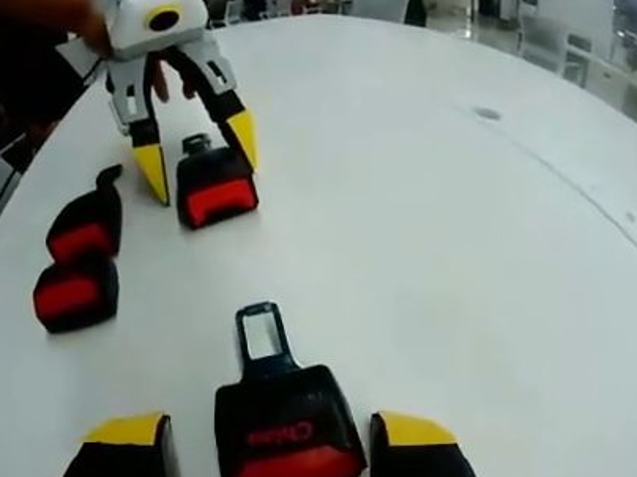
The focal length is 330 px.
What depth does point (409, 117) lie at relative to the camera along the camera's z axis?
36.0cm

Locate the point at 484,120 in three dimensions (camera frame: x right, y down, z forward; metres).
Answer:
(0.215, -0.152, 0.369)

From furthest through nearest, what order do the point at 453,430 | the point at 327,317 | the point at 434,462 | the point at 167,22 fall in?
the point at 167,22 > the point at 327,317 > the point at 453,430 > the point at 434,462

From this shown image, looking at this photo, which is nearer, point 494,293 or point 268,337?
point 268,337

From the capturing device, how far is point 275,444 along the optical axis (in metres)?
0.088

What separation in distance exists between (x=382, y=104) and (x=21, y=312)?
42.6 centimetres

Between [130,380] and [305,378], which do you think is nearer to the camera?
[305,378]

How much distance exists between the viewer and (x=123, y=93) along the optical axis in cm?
20.5

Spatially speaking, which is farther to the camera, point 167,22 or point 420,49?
point 420,49

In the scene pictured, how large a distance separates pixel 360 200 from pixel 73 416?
22.1 centimetres

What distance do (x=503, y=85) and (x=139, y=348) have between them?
2.222ft

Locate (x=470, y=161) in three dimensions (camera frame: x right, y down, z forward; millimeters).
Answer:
(143, -73, 282)

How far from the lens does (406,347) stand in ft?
0.485

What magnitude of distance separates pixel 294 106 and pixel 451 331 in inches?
12.95

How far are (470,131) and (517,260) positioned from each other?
20.3 cm

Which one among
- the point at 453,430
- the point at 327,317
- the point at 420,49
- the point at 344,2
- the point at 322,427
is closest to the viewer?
the point at 322,427

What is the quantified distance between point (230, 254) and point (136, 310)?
66mm

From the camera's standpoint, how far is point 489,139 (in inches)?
12.78

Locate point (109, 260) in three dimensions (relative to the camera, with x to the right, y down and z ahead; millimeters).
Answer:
(-126, 11, 174)

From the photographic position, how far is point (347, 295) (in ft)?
0.565

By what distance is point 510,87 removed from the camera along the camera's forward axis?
20.10 inches

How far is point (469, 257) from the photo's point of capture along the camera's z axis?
19.1 centimetres

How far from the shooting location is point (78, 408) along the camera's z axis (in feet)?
0.380
